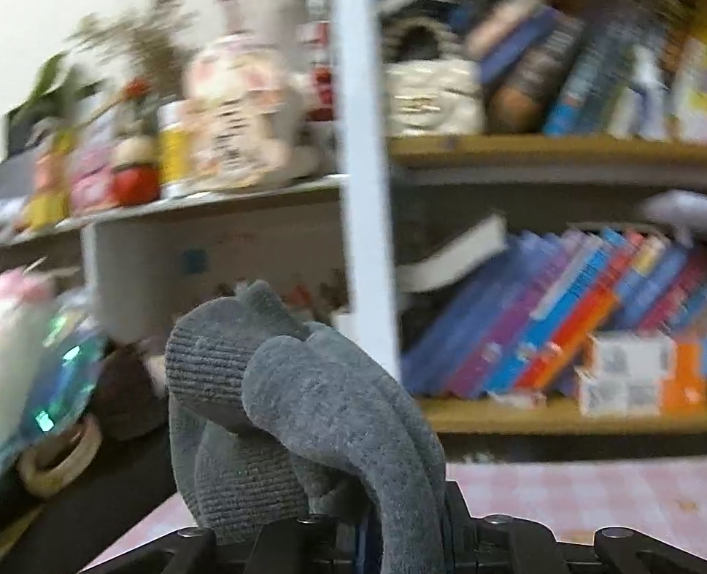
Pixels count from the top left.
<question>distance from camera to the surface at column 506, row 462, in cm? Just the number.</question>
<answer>56.2</answer>
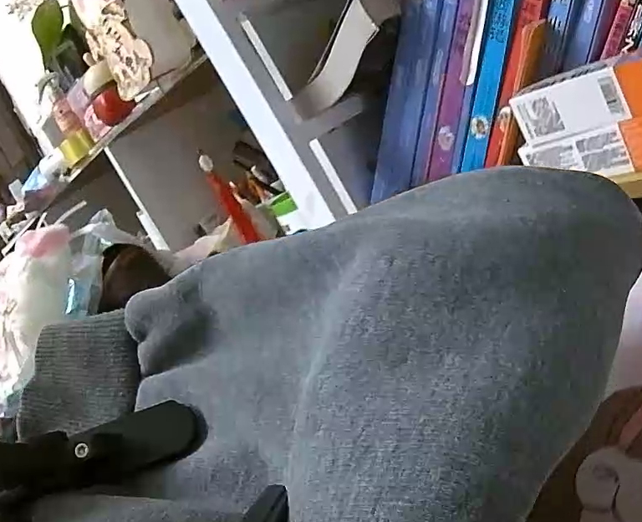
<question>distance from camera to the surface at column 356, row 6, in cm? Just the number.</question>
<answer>50.7</answer>
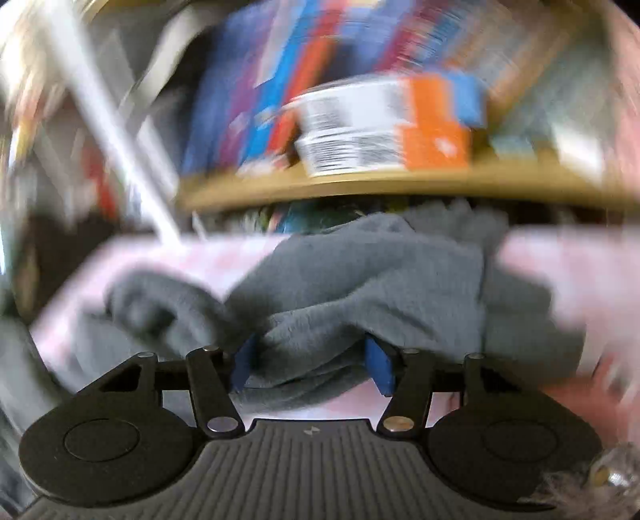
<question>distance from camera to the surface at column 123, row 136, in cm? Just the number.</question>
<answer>27.0</answer>
